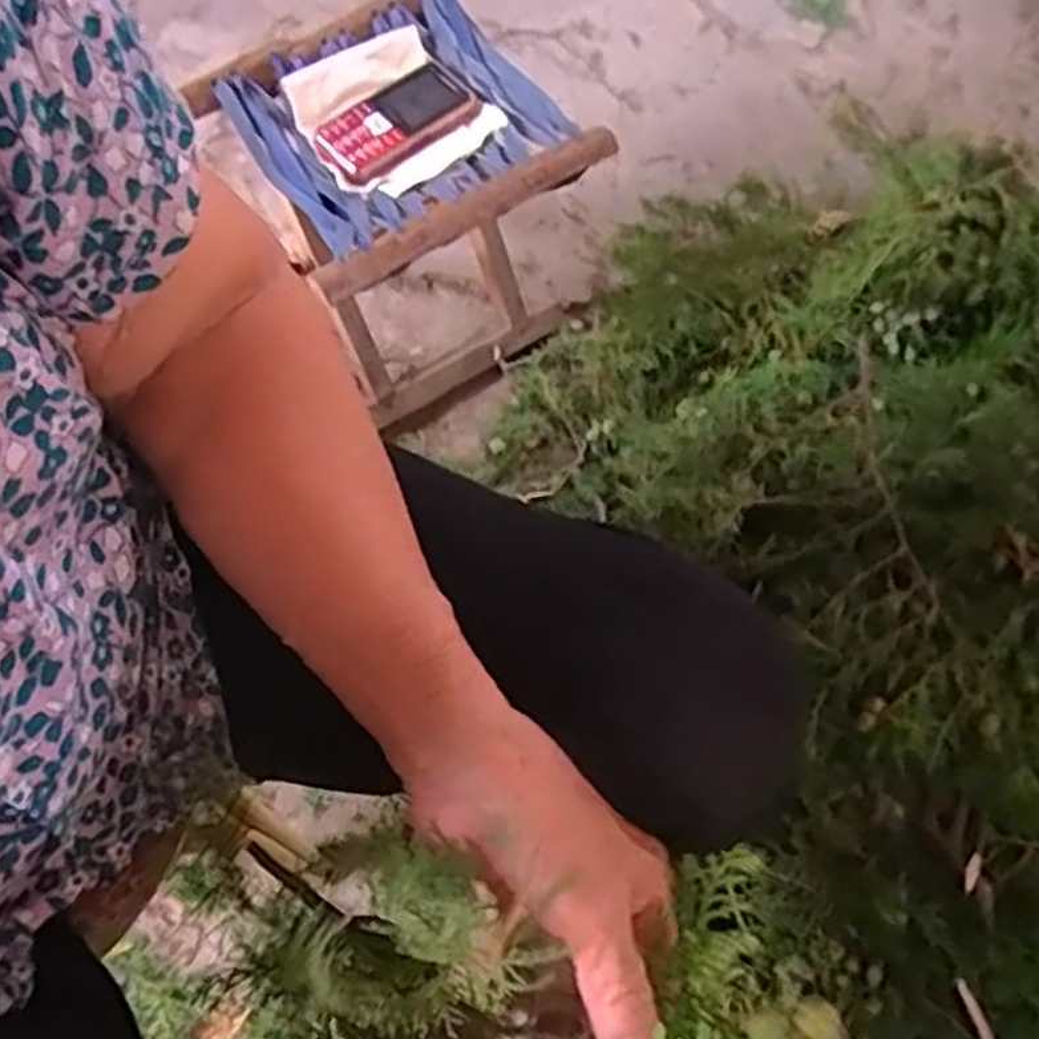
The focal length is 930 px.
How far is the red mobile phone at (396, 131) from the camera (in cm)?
69.7
